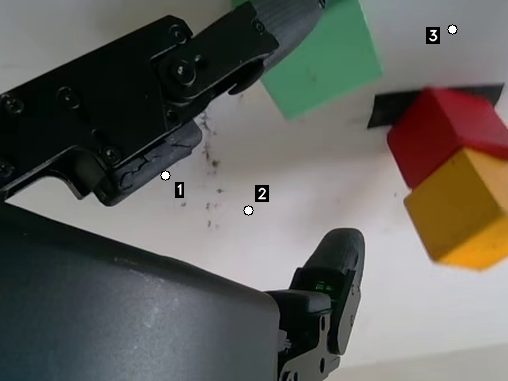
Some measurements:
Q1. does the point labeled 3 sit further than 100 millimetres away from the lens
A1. yes

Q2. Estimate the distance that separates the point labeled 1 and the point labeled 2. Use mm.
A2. The distance of the point labeled 1 from the point labeled 2 is about 78 millimetres.

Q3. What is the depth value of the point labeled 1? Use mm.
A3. The distance between the camera and the point labeled 1 comes out to 290 millimetres.

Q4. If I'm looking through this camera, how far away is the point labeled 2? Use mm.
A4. Seen from the camera, the point labeled 2 lies at a depth of 340 millimetres.

